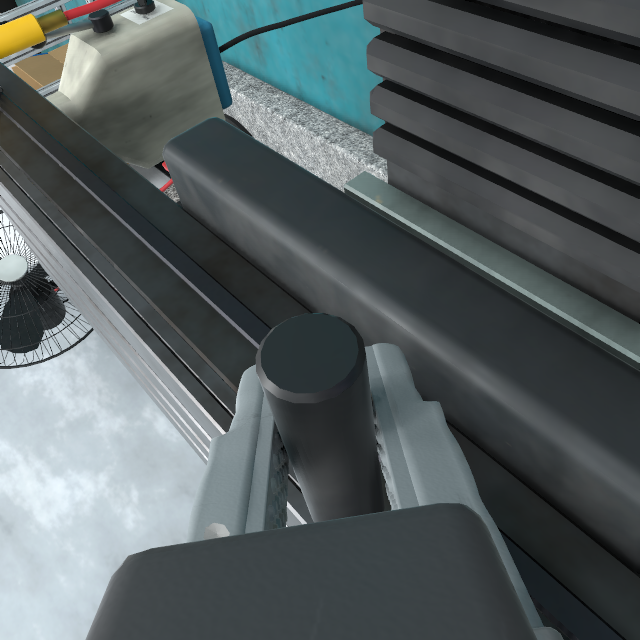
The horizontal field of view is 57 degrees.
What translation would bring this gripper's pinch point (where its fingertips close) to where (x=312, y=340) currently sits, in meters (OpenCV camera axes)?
(-0.003, -0.013, -0.052)

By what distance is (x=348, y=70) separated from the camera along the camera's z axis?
5.801 feet

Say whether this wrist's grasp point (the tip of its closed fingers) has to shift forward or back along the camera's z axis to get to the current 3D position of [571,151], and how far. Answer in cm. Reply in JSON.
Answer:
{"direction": "forward", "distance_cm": 3.6}

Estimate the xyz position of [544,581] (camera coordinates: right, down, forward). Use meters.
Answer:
(0.087, 0.101, 0.226)

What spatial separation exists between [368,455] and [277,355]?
0.037 m

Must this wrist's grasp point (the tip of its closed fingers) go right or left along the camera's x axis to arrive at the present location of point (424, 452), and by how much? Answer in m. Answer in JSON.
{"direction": "right", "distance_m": 0.018}

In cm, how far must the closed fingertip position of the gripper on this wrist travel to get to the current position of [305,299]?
17.2

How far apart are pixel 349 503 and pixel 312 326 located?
5.3 cm

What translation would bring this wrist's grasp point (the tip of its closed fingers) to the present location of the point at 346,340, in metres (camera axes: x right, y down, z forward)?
(0.004, -0.013, -0.053)

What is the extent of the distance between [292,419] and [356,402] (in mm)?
13

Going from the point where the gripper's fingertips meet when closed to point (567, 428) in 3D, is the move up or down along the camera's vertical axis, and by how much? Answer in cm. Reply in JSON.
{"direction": "down", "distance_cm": 2.4}

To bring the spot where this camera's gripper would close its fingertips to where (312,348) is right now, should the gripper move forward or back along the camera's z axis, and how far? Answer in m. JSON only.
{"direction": "back", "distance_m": 0.053}

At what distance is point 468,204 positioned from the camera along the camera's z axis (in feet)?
0.947

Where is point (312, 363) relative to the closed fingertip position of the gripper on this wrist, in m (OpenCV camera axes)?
(-0.003, -0.009, -0.056)

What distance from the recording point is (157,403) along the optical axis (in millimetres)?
576

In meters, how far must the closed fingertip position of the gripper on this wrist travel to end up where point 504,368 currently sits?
0.103

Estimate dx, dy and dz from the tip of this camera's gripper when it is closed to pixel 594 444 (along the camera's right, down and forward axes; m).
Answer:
(0.100, 0.029, 0.047)

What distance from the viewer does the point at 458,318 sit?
259 mm

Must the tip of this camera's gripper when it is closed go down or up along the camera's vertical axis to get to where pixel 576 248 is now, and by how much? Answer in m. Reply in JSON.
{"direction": "up", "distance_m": 0.045}

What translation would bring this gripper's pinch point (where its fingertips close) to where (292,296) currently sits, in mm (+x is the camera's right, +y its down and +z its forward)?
(-18, -31, 176)
